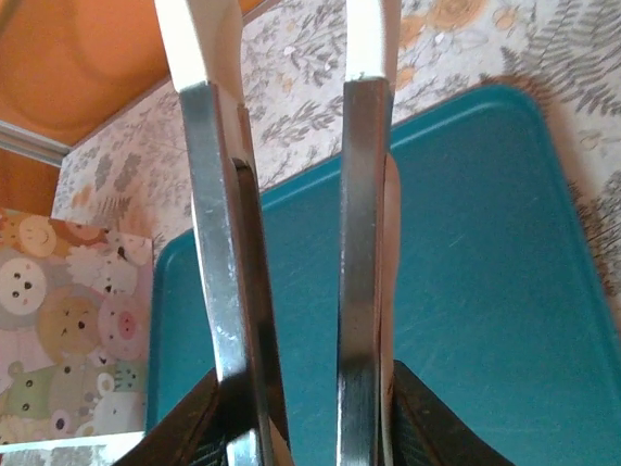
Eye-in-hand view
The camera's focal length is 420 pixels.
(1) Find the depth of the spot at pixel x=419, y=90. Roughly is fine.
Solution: 30 centimeters
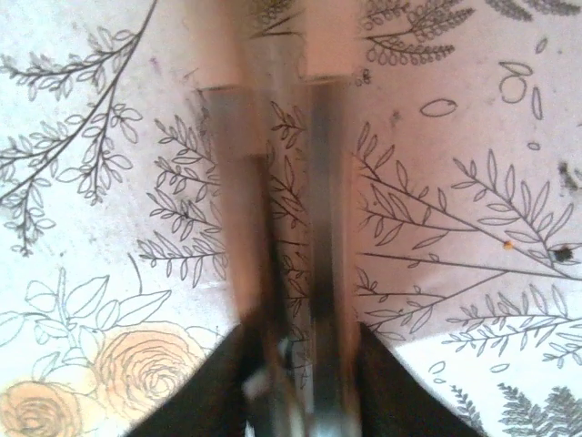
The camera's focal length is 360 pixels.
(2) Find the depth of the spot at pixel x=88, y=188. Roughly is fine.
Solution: 9 centimeters
